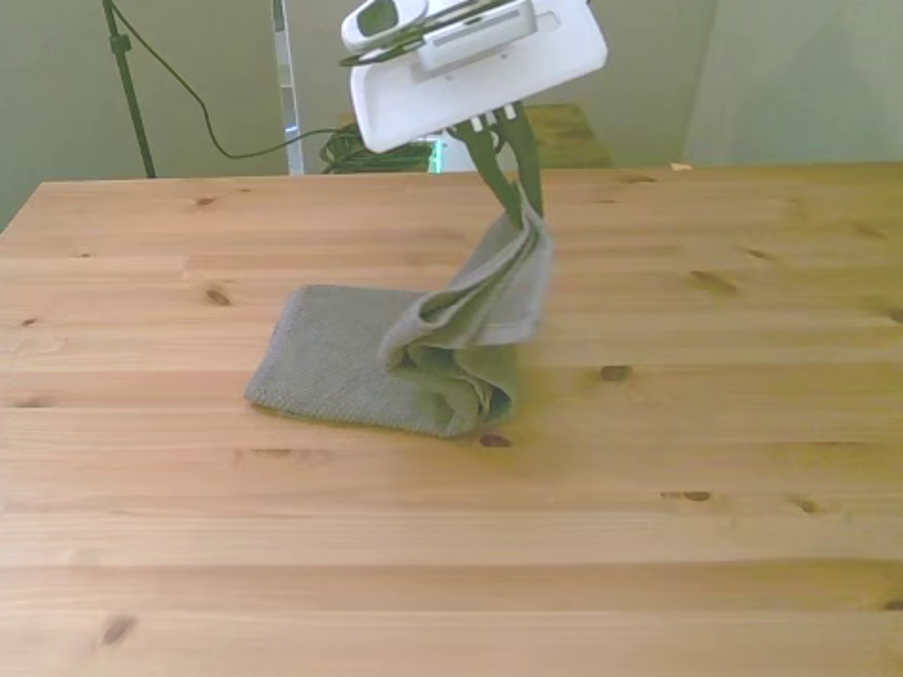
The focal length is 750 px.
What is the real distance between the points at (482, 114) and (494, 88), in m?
0.022
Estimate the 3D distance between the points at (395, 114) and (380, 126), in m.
0.014
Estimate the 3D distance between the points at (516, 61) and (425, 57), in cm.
6.9
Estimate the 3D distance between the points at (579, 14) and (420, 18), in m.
0.121
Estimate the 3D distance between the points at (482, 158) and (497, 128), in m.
0.026
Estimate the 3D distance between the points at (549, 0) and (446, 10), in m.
0.080
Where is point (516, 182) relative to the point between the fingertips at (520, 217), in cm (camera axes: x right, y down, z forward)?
-0.6, -2.6, -1.4
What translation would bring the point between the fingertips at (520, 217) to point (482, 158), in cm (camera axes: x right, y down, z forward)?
-3.3, -4.6, -1.6
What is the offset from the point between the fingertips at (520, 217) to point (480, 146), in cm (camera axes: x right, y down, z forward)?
-3.4, -5.4, -1.7
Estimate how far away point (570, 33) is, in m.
0.568
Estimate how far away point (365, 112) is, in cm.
57.4
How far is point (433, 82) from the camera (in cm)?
57.3
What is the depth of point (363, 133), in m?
0.577
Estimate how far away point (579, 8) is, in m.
0.566
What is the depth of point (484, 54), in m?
0.570
